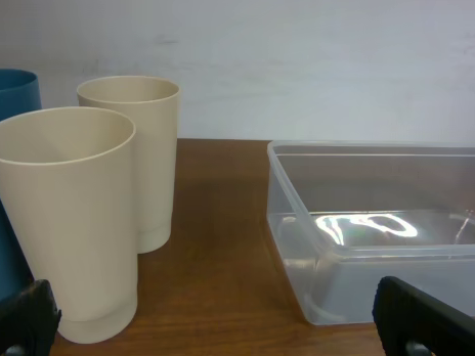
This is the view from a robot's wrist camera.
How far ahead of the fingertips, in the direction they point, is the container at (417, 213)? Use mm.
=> Around 312mm forward.
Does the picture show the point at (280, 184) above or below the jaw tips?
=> In the picture, the point at (280, 184) is above the jaw tips.
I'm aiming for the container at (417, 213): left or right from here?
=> Looks like right.
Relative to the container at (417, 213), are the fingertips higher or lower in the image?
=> The fingertips are lower in the image.
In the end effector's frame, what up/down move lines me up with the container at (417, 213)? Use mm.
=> Shift 167mm down.
